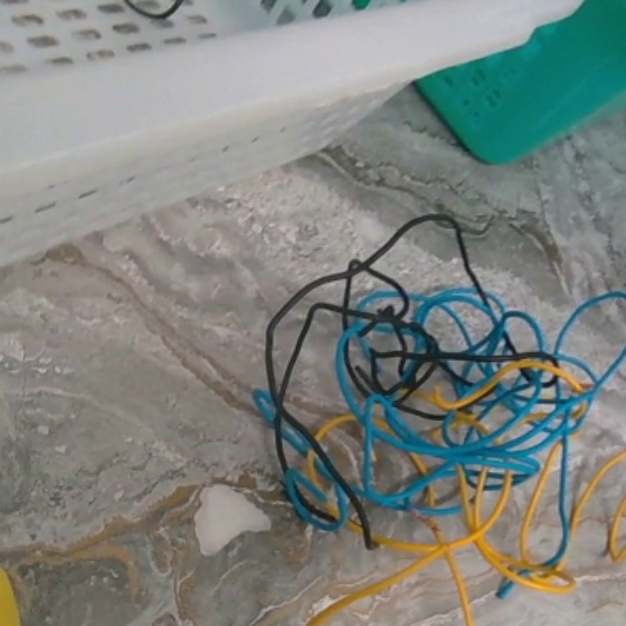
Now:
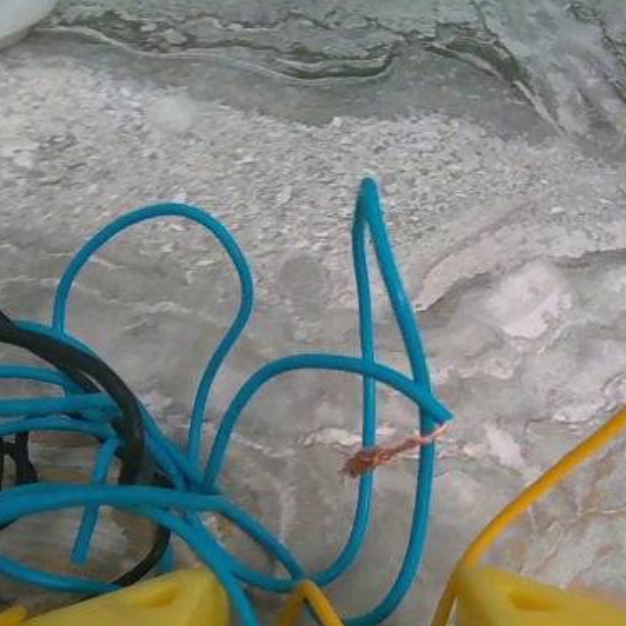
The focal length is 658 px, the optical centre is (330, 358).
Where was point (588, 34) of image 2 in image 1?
[600, 240]
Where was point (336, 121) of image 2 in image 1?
[454, 260]
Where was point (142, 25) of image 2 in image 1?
[356, 162]
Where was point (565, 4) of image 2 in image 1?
[591, 215]
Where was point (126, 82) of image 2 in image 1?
[345, 200]
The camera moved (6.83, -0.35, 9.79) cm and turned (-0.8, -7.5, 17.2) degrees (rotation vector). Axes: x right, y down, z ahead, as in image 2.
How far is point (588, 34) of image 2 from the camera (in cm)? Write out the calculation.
In image 1: (600, 240)
Lens distortion: small
Corrected for the turn = (600, 240) rotated by (0.8, 7.5, -17.2) degrees = (654, 130)
Shift in y = 130 - 34 = 96 px
Pixels from centre = 130 - 358 = -228 px
Depth = (focal length * move down - pixels from centre * move ahead) / shift = (658 * (-0.35) - (-228) * 9.79) / 96 = (-230.3 - (-2232.12)) / 96 = 2001.82 / 96 = 20.9 cm
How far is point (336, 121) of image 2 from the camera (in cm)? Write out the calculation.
In image 1: (454, 260)
Lens distortion: small
Corrected for the turn = (454, 260) rotated by (0.8, 7.5, -17.2) degrees = (507, 201)
Shift in x = 507 - 336 = 171 px
Pixels from centre = 507 - 330 = 177 px
Depth = (focal length * move right - pixels from centre * move ahead) / shift = (658 * 6.83 - 177 * 9.79) / 171 = (4494.14 - 1732.83) / 171 = 2761.31 / 171 = 16.1 cm
